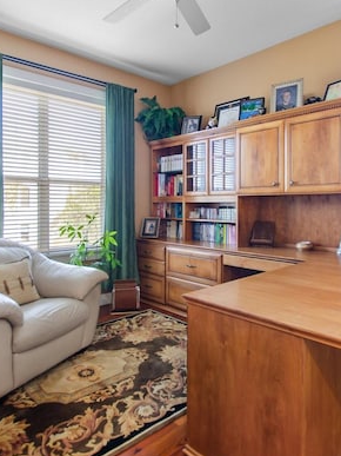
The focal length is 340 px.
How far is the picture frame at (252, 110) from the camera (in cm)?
353.3
